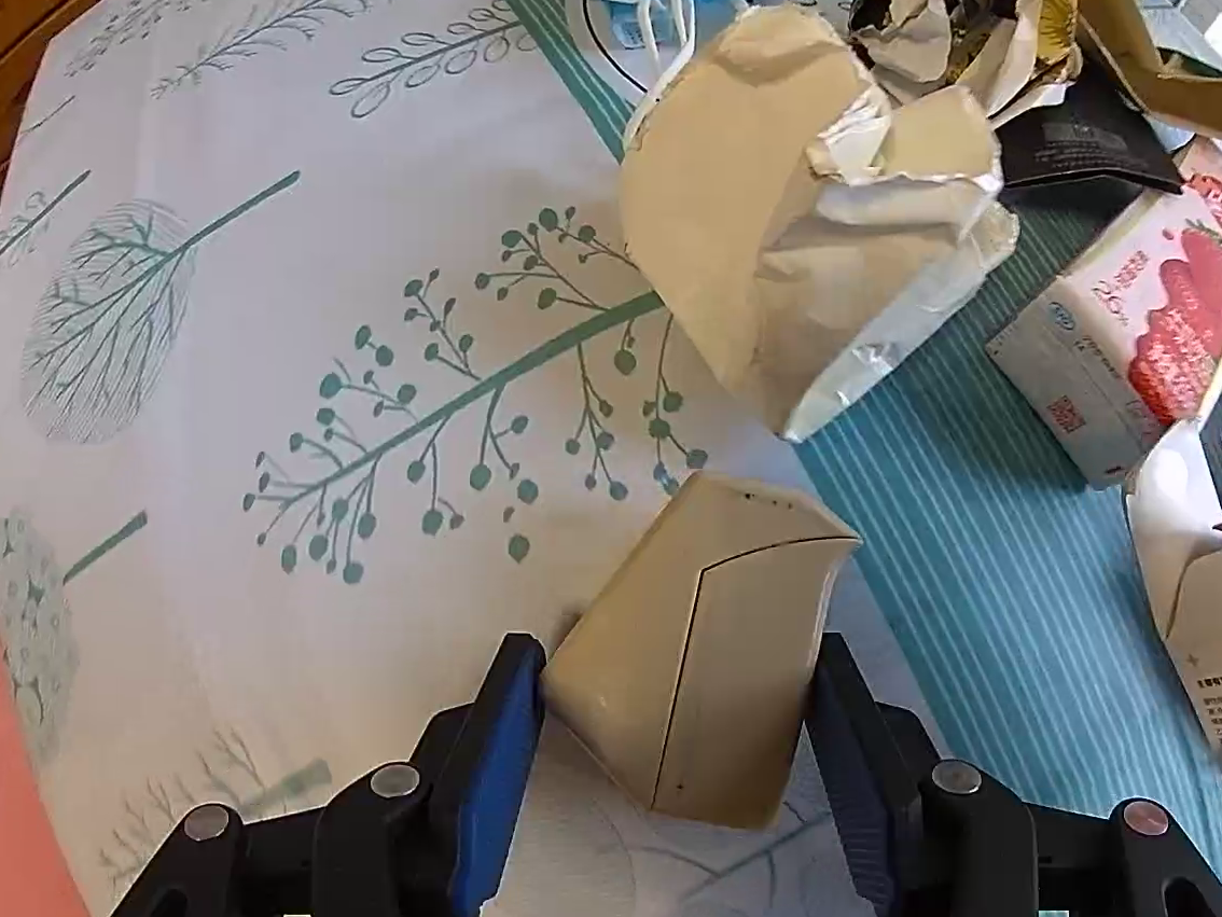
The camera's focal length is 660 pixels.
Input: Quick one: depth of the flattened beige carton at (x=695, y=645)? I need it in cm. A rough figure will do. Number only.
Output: 10
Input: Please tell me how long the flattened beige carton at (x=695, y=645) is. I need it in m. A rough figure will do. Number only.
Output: 0.06
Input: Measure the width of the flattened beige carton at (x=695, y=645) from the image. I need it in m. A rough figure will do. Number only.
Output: 0.04
